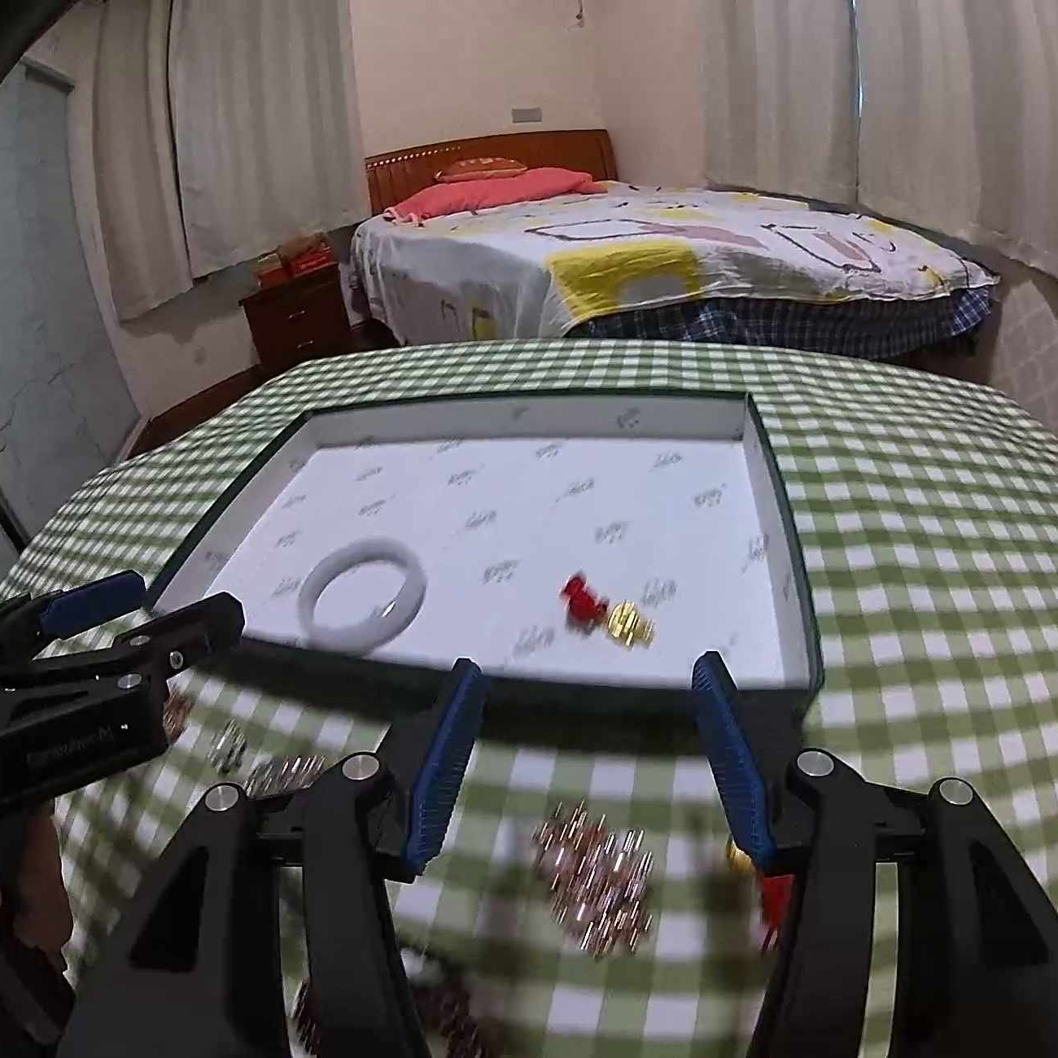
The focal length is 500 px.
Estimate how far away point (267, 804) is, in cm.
6.7
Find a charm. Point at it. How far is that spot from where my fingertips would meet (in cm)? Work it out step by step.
Where the fingertips would meet: at (592, 682), depth ≈ 12.9 cm
Charm: at (624, 622), depth ≈ 20.7 cm
Forward = object depth - fingertip depth = 20.7 - 12.9 = 7.8 cm
Right of the fingertips ≈ 1.4 cm
Down from the fingertips ≈ -0.4 cm
Distance = sqrt(forward^2 + right^2 + down^2) = sqrt(7.8^2 + 1.4^2 + (-0.4)^2) = 7.9 cm
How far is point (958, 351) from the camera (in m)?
1.111
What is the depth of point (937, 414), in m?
0.362
